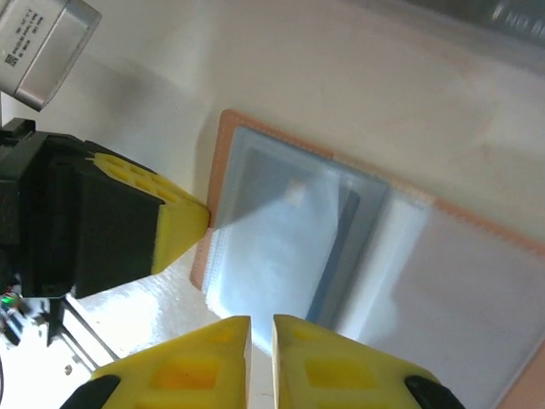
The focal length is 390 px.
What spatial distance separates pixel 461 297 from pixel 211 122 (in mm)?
132

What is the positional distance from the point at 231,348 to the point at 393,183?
0.098 meters

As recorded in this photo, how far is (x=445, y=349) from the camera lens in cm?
14.0

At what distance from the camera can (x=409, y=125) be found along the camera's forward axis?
0.460 ft

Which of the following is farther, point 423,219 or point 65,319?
point 65,319

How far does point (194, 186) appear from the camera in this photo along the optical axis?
0.206 metres

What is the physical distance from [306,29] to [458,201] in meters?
0.088

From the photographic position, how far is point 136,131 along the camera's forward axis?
22.4 centimetres

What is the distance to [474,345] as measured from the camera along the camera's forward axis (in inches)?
5.30

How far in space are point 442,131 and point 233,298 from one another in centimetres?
12.0

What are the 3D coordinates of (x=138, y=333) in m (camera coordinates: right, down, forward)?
(-0.094, 0.090, 0.267)

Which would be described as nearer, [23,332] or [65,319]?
[65,319]

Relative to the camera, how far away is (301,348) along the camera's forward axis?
0.242ft

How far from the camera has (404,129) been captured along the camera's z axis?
14.1cm

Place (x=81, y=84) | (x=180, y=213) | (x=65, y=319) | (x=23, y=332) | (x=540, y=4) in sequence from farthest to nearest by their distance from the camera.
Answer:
(x=23, y=332), (x=65, y=319), (x=81, y=84), (x=180, y=213), (x=540, y=4)

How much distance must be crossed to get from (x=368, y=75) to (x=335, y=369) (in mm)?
109

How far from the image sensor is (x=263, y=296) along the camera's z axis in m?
0.180

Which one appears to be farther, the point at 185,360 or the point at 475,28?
the point at 475,28

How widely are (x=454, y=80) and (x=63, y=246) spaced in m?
0.161

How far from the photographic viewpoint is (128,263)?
16.8 cm

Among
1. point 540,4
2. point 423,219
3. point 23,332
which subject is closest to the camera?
point 540,4

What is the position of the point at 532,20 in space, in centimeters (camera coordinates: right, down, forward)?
(7.6, -5.4, 11.4)

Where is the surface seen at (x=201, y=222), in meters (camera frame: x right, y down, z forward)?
(-0.036, 0.009, 0.194)
